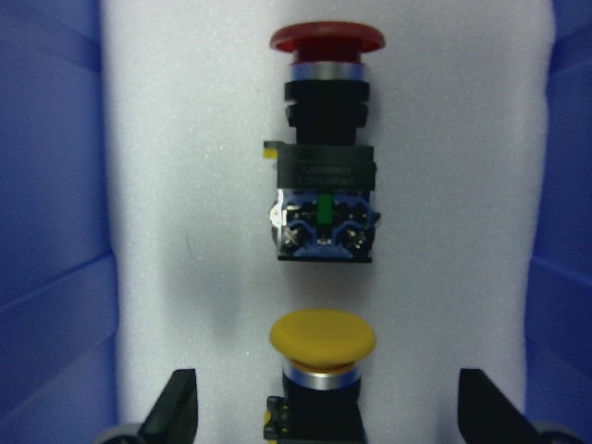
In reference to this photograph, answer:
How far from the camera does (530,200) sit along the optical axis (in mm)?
173

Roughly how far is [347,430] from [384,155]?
10.5cm

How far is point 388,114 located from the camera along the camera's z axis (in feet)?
0.559

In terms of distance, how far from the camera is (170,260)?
180 mm

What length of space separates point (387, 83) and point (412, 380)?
0.125 m

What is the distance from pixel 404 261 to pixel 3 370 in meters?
0.142

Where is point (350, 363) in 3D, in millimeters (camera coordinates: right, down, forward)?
(19, 51, 156)

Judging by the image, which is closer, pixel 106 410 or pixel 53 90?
pixel 53 90

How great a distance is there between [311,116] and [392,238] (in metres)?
0.065

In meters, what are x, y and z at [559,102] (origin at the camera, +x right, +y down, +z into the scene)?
(0.098, -0.046, 0.160)

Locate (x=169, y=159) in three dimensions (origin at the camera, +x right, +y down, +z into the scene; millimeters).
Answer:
(-52, -26, 174)

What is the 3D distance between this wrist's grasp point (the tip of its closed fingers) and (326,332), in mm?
16

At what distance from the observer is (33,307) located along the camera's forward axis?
13.1cm

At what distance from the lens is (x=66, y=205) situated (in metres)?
0.149

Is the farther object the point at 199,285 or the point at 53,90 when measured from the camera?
the point at 199,285

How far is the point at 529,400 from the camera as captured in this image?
17.8cm

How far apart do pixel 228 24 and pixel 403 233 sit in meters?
0.108

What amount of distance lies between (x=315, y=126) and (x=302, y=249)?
0.042 metres

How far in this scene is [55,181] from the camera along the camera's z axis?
143 mm

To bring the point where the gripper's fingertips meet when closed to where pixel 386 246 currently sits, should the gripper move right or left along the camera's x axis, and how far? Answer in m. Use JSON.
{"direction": "right", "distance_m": 0.024}

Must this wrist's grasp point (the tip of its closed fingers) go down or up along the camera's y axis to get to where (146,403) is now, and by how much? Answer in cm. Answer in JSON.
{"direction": "down", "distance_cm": 2.2}

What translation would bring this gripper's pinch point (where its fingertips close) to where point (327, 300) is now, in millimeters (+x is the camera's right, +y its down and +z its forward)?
(0, -25, 23)

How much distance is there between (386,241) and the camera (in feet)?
0.584

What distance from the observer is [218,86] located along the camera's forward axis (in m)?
0.170
